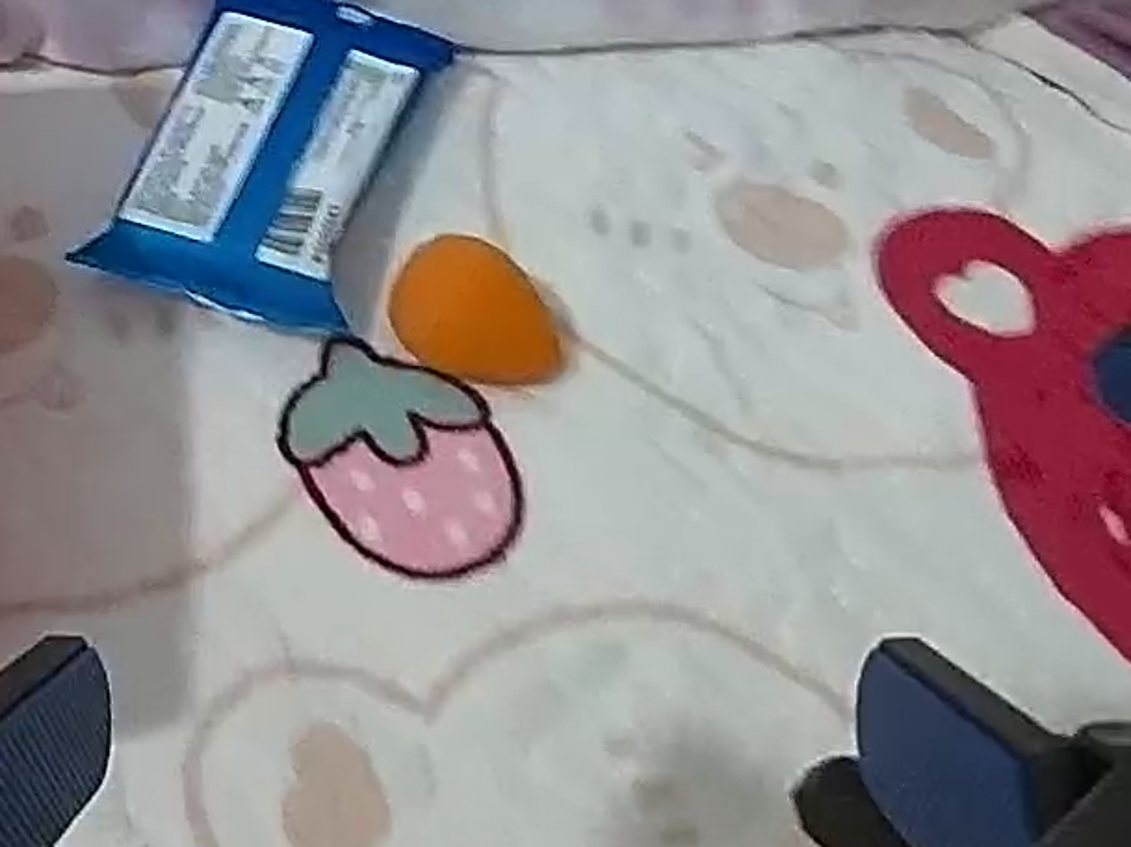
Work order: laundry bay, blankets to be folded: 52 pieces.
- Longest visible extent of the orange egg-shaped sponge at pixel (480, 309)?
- 5.8 centimetres
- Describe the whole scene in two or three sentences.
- A blue packet with white label panels and a plain orange object rest on a pale fabric printed with cartoon designs. The prints include a pink strawberry with a green top and part of a red character. The two dark jaws of a gripper show at the bottom corners.
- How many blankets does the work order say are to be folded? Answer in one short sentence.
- The work order says 52 pieces are to be folded.
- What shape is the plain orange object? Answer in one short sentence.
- It is shaped like an egg or teardrop, rounded at one end and pointed at the other.
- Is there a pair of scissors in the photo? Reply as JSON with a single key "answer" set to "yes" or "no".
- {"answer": "no"}
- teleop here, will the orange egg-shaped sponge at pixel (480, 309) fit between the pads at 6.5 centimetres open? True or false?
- True
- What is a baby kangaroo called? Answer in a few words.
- A joey.
